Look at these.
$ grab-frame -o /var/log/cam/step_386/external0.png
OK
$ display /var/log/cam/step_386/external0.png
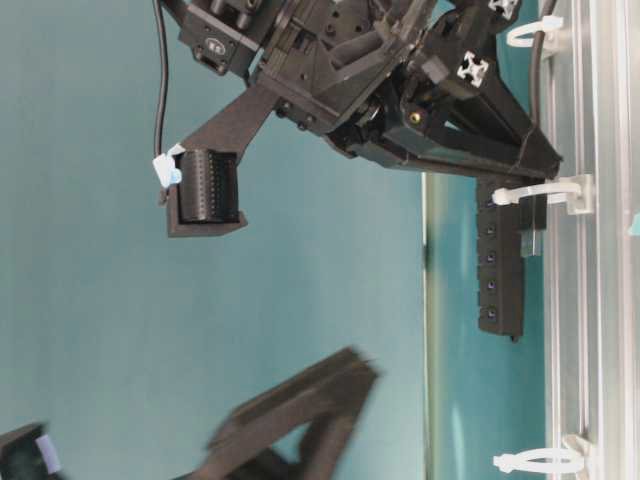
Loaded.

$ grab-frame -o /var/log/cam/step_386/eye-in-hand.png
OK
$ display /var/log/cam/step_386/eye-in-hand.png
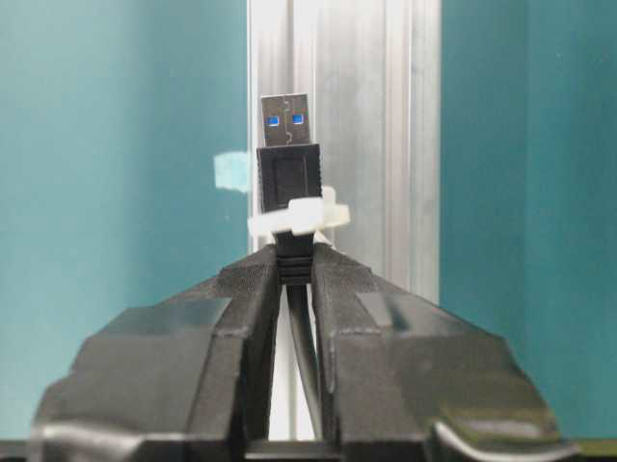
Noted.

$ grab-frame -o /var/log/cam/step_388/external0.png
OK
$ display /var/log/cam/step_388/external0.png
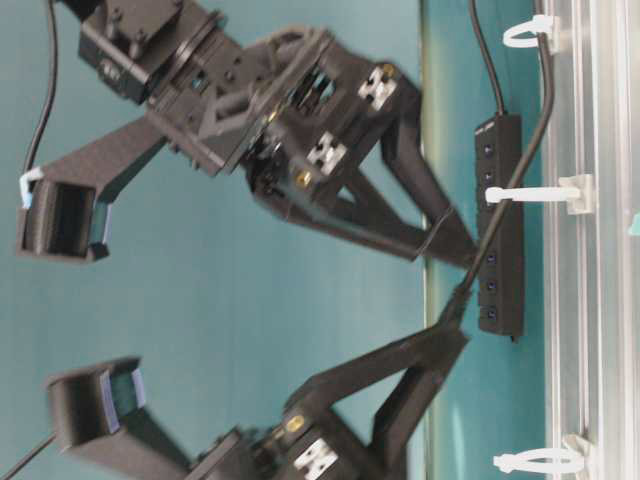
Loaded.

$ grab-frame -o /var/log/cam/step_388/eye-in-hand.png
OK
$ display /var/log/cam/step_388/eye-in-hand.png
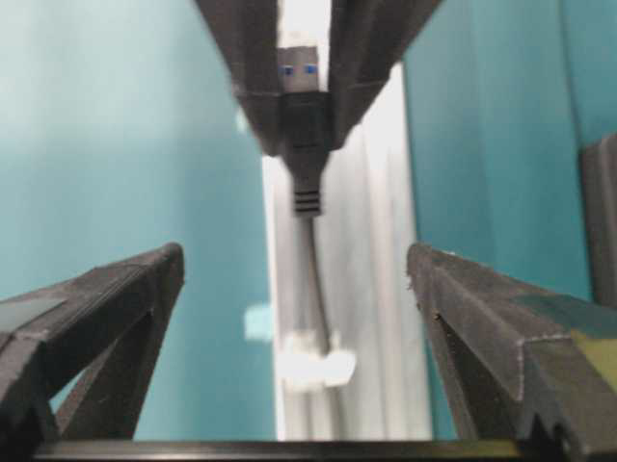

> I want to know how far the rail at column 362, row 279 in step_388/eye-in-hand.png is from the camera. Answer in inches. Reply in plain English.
10.6 inches.
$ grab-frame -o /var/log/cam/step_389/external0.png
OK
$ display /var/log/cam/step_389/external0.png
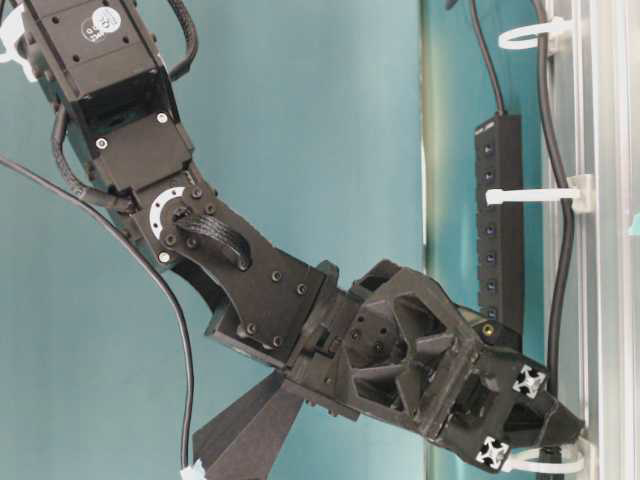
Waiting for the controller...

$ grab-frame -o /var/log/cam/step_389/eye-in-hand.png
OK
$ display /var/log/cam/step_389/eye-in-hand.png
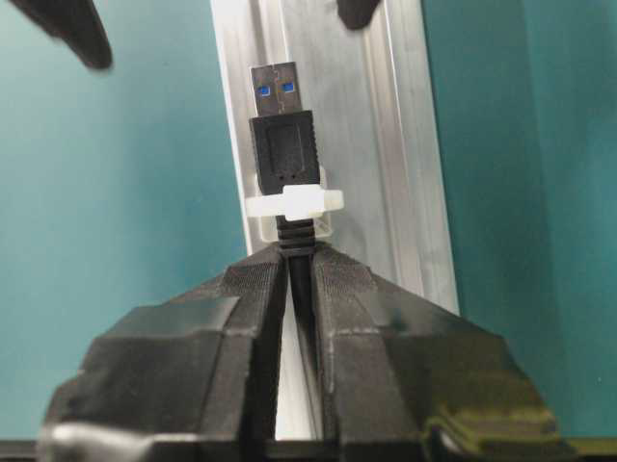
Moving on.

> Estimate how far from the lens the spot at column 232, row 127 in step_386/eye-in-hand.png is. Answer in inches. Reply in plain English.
8.7 inches from the camera.
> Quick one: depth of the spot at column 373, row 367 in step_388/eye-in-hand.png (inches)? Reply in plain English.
I'd say 10.3 inches.
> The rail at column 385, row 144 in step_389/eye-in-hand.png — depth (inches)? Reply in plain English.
I'd estimate 7.9 inches.
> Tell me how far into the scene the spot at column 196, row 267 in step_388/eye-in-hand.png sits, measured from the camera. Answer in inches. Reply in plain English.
Depth: 11.0 inches.
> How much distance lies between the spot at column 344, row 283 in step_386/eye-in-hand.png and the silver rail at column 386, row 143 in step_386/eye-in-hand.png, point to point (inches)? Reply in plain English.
Best guess: 4.2 inches.
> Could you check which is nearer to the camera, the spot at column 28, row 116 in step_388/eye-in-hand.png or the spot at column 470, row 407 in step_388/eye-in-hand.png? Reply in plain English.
Should be the spot at column 470, row 407 in step_388/eye-in-hand.png.
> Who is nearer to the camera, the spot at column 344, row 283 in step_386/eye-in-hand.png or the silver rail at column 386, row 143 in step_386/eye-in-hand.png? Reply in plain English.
The spot at column 344, row 283 in step_386/eye-in-hand.png is closest.
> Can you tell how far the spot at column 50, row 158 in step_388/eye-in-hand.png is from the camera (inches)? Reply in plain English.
I'd say 11.1 inches.
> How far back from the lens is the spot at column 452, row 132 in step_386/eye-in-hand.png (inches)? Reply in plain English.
9.2 inches, roughly.
